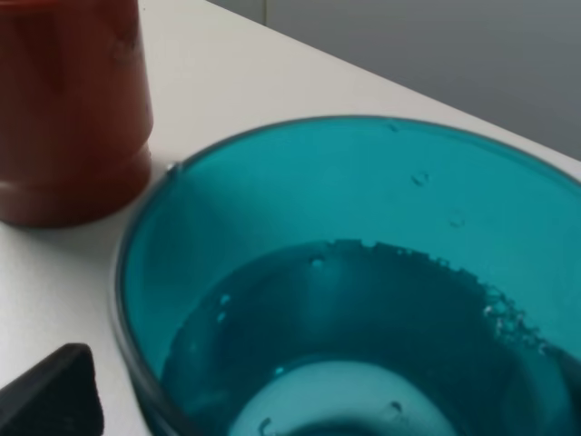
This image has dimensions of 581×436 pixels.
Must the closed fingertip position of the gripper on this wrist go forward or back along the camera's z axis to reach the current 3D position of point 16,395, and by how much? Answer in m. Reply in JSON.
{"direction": "back", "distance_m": 0.024}

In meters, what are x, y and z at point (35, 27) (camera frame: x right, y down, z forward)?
(-0.079, -0.059, 0.171)

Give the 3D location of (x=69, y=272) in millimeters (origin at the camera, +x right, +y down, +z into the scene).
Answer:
(-84, 20, 210)

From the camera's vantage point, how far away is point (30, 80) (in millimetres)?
183

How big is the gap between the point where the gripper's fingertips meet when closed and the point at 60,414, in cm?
5.0

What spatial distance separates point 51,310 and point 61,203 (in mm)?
47

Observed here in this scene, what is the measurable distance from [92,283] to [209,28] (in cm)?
25.1

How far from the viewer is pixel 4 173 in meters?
0.207

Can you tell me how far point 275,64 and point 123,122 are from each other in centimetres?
16.0

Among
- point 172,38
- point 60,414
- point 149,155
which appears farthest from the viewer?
point 172,38

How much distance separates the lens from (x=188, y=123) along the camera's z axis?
11.81 inches

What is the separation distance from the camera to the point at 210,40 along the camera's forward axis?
0.383 meters

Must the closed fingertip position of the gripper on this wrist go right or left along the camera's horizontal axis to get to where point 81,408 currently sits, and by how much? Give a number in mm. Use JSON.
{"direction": "left", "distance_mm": 48}

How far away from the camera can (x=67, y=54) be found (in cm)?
18.4

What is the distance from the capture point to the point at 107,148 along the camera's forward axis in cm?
21.8

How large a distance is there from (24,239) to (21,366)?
2.45 inches

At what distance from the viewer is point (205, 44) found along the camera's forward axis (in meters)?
0.379

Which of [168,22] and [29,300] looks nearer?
[29,300]

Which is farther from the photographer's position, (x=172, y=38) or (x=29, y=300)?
(x=172, y=38)

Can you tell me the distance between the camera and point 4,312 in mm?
194

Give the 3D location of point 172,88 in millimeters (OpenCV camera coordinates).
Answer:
(-72, -78, 330)

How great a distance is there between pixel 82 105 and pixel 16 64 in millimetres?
27

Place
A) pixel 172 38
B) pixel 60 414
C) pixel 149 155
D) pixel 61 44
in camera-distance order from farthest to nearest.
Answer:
pixel 172 38 > pixel 149 155 > pixel 61 44 > pixel 60 414

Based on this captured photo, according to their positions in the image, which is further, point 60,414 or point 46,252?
point 46,252

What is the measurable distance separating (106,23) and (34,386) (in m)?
0.133

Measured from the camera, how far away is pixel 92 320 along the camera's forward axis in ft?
0.632

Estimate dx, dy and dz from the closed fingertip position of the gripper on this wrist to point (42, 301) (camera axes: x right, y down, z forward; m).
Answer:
(-0.091, -0.001, 0.078)
